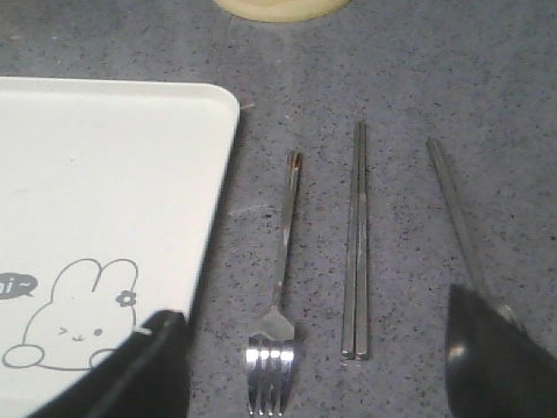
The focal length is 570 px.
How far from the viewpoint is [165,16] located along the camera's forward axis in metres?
0.531

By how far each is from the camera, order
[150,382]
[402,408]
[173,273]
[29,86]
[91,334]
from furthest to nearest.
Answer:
[29,86]
[173,273]
[91,334]
[402,408]
[150,382]

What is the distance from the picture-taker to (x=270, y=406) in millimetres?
290

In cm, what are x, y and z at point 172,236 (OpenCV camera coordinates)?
(-6.6, 1.7, 36.1)

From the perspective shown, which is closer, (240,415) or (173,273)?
(240,415)

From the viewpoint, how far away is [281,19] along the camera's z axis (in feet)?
1.687

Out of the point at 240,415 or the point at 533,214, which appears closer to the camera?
the point at 240,415

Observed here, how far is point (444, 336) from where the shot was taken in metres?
0.306

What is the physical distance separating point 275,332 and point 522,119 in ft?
0.801

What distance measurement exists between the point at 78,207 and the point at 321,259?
0.163 m

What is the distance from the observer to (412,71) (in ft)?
1.497

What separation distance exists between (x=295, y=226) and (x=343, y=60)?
0.588 feet

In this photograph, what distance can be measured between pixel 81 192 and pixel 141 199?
0.135 feet

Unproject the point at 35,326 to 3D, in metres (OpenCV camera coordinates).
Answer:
(-0.133, 0.065, 0.327)

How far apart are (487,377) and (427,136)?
332 millimetres

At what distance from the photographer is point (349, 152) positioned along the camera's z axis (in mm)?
401

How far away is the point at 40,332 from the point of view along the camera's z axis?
0.324 meters

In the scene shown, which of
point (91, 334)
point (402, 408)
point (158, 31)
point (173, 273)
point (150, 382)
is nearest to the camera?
point (150, 382)

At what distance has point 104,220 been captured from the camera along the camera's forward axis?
14.72 inches

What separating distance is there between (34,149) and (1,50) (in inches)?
5.58

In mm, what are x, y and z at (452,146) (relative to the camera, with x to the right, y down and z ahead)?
(123, -44, 398)

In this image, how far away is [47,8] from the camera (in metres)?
0.547
